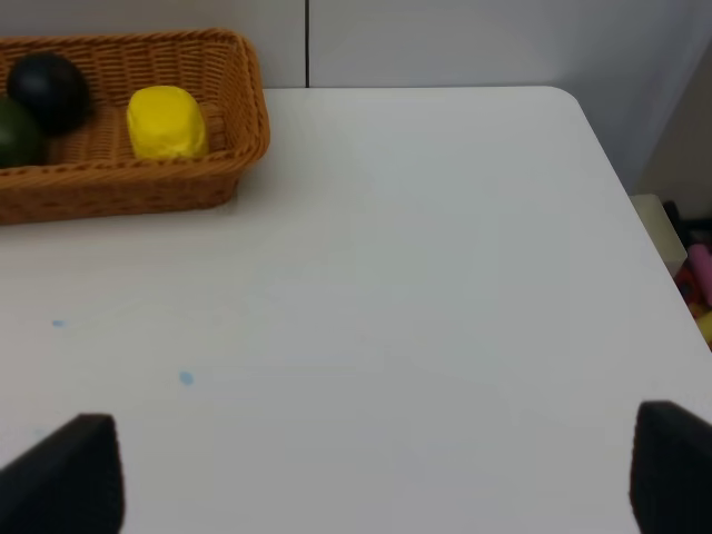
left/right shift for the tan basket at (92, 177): left by 18 cm
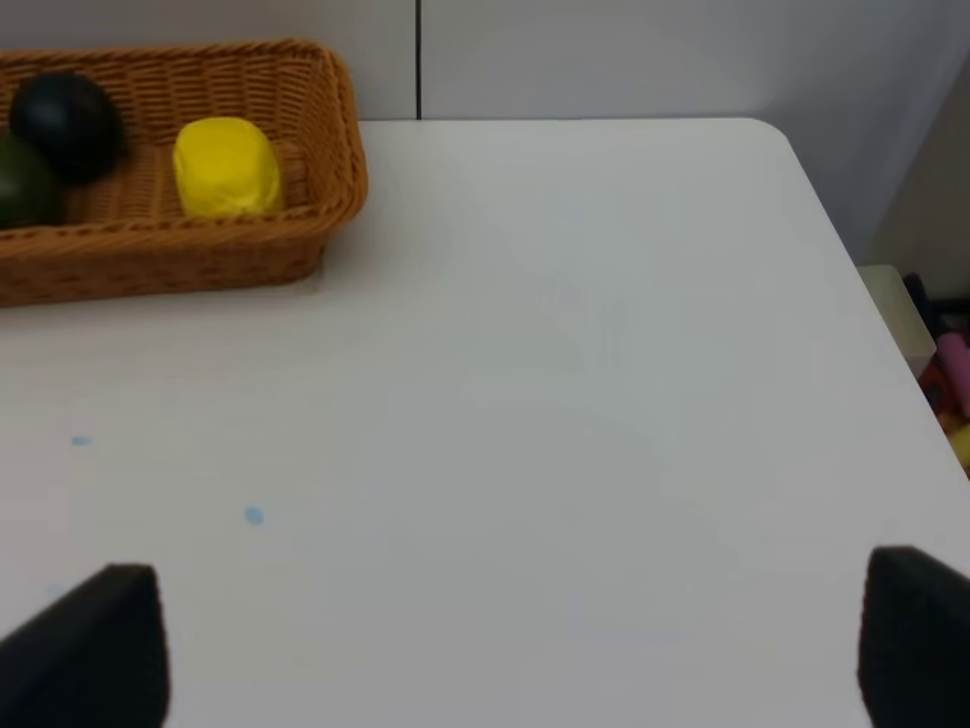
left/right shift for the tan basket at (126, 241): left by 18 cm
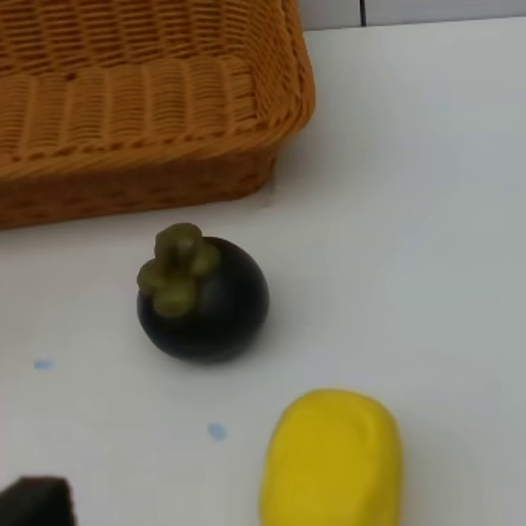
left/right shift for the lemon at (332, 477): left by 3 cm
